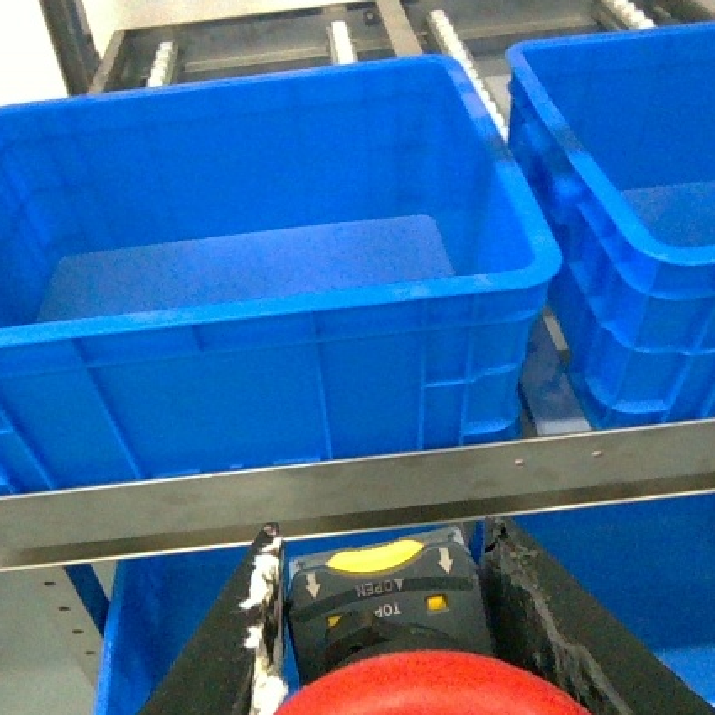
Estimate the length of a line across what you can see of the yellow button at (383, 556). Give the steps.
Actual size ≈ 1.3 cm
Endpoints: (331, 568), (421, 549)
Apparent size = √((421 - 331)² + (568 - 549)²) = 92 px
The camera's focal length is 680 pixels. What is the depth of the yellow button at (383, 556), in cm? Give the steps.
Depth = focal length · actual size / apparent size = 680 · 1.3 / 92 = 9.6 cm
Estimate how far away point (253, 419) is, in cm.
44.5
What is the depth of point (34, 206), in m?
0.641
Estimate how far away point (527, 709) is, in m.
0.073
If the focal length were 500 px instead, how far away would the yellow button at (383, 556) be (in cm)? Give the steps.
Depth = focal length · actual size / apparent size = 500 · 1.3 / 92 = 7.1 cm
